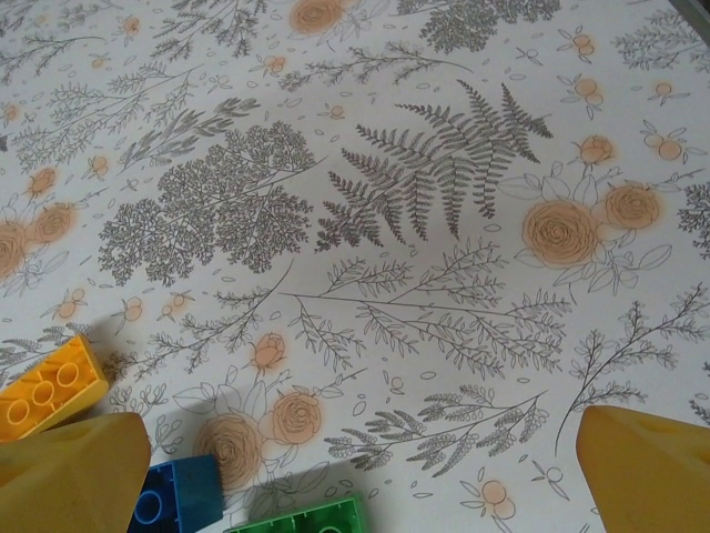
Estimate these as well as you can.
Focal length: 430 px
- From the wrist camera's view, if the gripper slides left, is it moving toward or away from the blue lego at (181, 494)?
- toward
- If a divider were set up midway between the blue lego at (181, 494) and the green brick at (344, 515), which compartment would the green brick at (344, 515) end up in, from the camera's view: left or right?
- right
